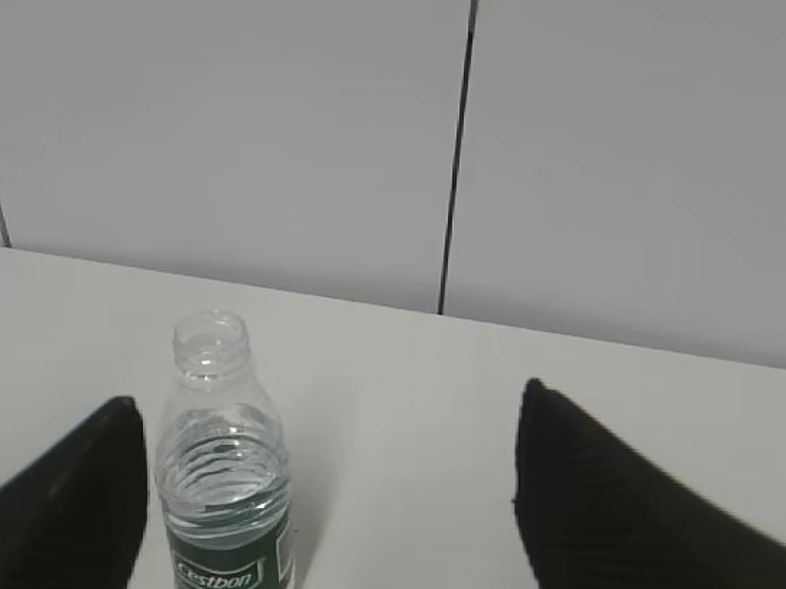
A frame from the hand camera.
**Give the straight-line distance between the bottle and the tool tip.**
0.189 m

